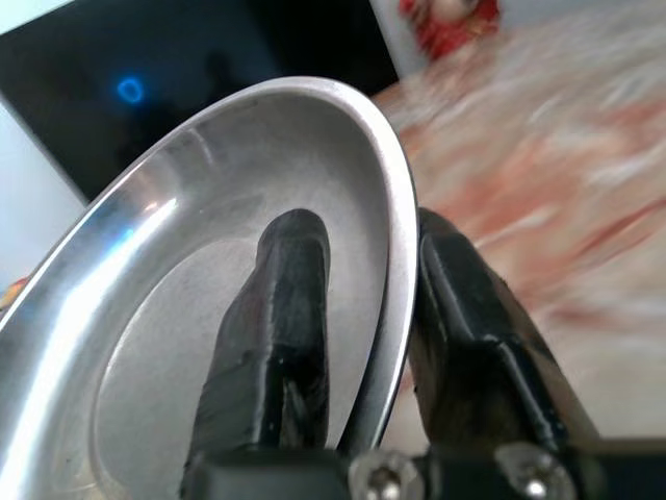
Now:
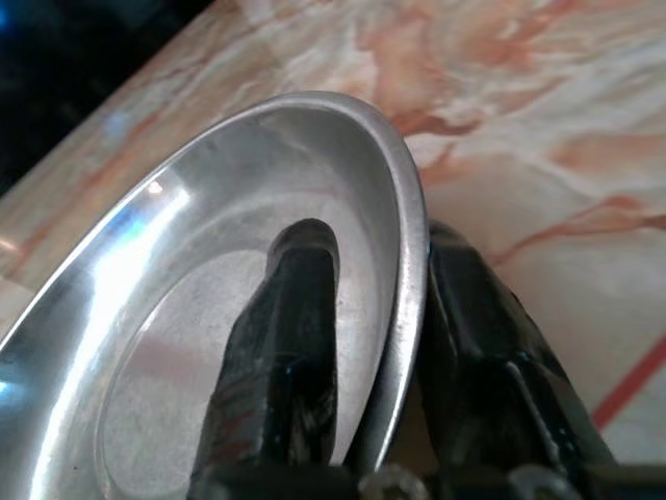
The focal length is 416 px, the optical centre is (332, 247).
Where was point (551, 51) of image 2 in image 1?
out of view
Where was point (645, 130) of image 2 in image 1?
out of view
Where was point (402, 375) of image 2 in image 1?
moved
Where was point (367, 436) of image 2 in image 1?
on the gripper
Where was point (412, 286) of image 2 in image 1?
moved
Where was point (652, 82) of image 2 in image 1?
out of view
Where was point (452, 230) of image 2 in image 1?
on the gripper
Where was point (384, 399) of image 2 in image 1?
on the gripper
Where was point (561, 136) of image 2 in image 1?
out of view
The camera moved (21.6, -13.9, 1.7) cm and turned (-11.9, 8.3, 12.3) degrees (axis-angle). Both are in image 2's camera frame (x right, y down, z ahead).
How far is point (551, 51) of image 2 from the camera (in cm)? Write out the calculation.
In image 1: out of view, so can't triangulate
Depth by eye ≈ 18.8 cm
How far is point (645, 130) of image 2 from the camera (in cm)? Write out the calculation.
In image 1: out of view, so can't triangulate
Depth by eye ≈ 13.4 cm
